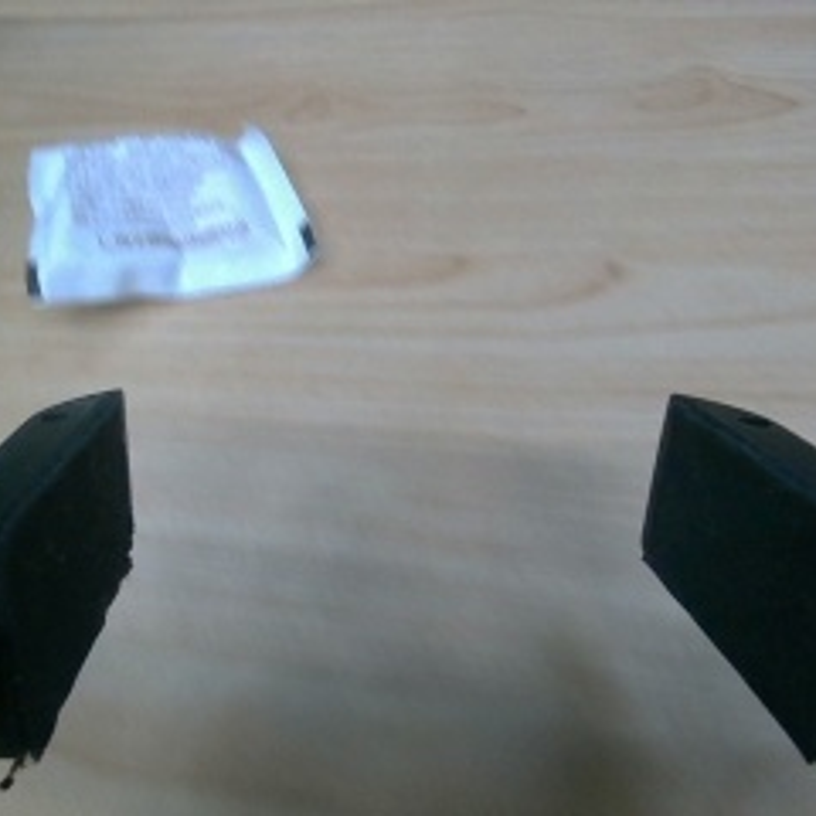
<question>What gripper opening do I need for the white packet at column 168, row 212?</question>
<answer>To fit around the white packet at column 168, row 212, the fingers should spread 2.4 inches.</answer>
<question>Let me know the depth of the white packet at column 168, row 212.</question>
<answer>The camera's distance to the white packet at column 168, row 212 comes out to 6.9 inches.</answer>
